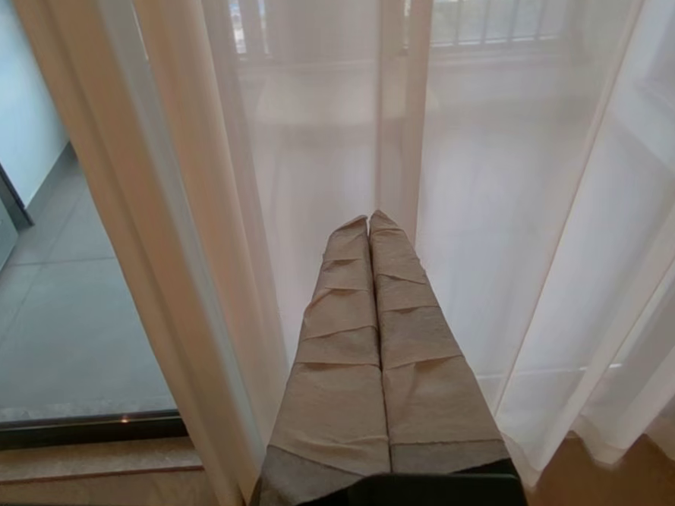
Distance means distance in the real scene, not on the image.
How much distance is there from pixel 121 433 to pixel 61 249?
692 millimetres

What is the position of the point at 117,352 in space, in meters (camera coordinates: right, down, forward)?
(-0.559, 0.252, 1.226)

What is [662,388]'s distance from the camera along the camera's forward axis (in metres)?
0.759

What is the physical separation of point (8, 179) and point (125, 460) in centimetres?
96.9

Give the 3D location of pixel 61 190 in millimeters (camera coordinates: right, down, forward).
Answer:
(-952, -215, 1664)

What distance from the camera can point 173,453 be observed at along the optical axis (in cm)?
104.3

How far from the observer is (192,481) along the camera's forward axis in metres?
1.011

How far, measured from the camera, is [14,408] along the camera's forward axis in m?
1.140

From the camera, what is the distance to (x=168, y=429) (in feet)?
3.469

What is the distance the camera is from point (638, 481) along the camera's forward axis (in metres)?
0.952

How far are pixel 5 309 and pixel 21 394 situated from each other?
30.4cm

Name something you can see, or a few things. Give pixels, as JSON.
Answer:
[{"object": "curtains", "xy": [523, 208]}]

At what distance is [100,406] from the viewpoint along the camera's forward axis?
3.704ft

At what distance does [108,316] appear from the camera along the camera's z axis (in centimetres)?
130.4

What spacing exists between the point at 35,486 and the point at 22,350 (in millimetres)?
389
